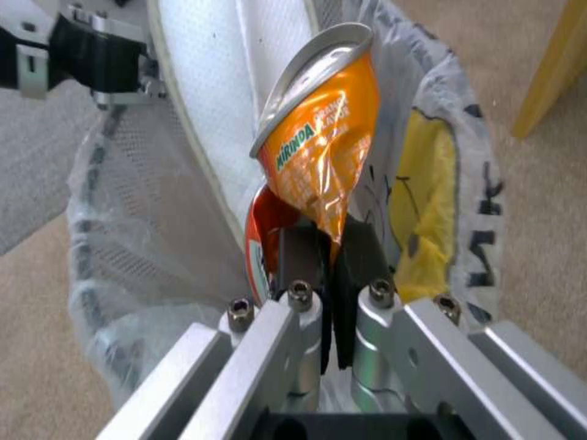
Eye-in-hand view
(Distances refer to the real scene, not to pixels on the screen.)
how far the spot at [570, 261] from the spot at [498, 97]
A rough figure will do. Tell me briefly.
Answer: Around 290 millimeters, point to point.
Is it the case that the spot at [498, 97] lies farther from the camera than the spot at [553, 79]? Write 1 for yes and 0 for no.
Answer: 1
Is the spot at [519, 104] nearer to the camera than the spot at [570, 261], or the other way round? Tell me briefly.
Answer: Looks like the spot at [570, 261].
